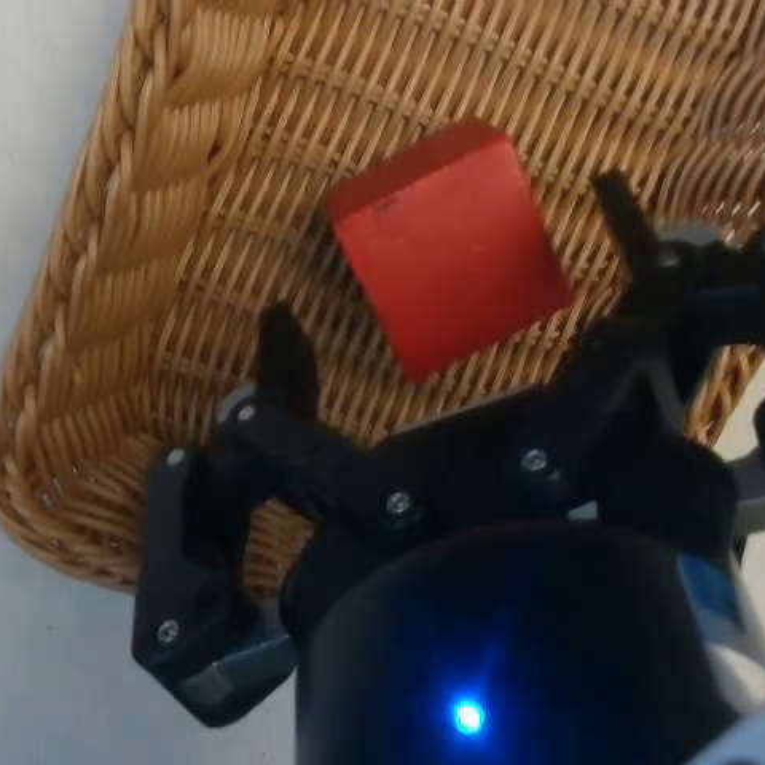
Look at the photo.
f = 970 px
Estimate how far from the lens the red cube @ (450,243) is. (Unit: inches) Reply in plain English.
Around 10.0 inches.
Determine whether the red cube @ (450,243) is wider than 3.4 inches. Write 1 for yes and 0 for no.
0
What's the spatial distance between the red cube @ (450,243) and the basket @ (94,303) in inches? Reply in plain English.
Around 3.9 inches, point to point.
